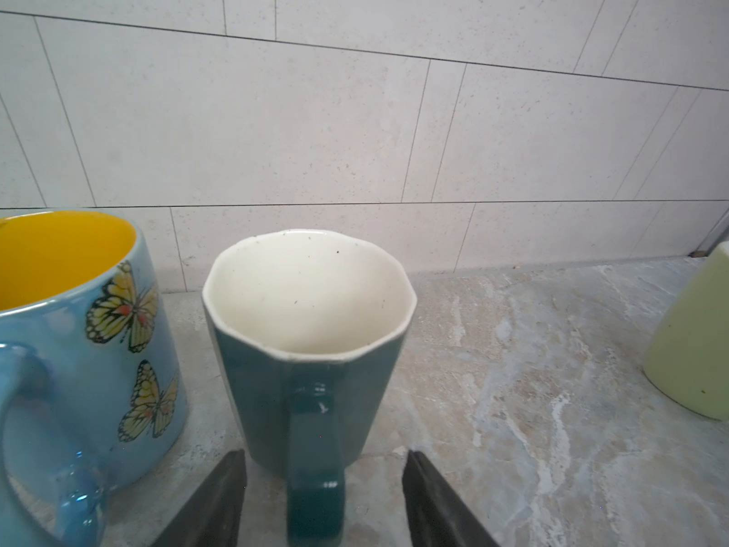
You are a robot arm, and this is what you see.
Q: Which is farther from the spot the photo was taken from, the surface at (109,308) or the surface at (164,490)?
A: the surface at (164,490)
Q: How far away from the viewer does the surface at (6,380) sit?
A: 0.075 meters
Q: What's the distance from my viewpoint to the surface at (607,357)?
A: 0.302 meters
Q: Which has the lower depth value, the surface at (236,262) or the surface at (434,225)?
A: the surface at (236,262)
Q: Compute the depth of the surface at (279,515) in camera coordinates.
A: 0.148 meters
